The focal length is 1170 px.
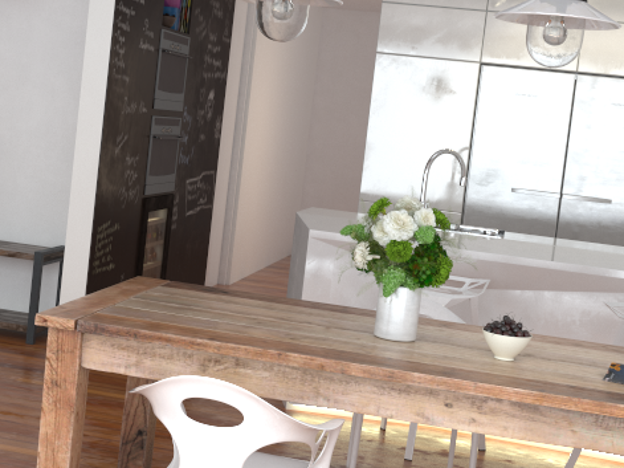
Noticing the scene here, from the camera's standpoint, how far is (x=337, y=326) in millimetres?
3740

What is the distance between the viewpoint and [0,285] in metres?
6.72

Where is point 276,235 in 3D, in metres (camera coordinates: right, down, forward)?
(-0.34, 0.01, 10.96)

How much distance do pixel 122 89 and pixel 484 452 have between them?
2632 millimetres

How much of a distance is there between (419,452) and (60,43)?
3.10m

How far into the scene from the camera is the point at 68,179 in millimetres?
6595

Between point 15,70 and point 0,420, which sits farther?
point 15,70

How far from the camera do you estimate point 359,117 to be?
11877 millimetres

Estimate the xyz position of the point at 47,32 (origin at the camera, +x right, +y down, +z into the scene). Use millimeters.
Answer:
(-1501, -1140, 6550)

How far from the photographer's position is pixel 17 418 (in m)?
4.89

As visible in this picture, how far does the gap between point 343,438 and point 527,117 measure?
2.72 m

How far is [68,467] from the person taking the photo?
3.41m

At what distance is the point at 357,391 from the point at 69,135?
3763 mm

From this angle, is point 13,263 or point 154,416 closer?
point 154,416

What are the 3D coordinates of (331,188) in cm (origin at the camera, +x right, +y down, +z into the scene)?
(20, -46, 1198)

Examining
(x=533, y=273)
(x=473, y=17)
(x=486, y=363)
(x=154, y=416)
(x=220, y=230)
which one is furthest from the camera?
(x=220, y=230)

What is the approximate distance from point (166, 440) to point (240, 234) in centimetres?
471

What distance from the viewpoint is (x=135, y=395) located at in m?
4.19

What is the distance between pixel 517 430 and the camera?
3.20 m

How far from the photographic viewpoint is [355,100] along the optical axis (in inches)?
468

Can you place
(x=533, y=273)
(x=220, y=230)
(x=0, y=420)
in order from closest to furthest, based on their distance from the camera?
(x=0, y=420) → (x=533, y=273) → (x=220, y=230)

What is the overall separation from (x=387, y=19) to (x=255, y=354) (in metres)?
4.31

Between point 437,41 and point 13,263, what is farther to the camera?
point 437,41
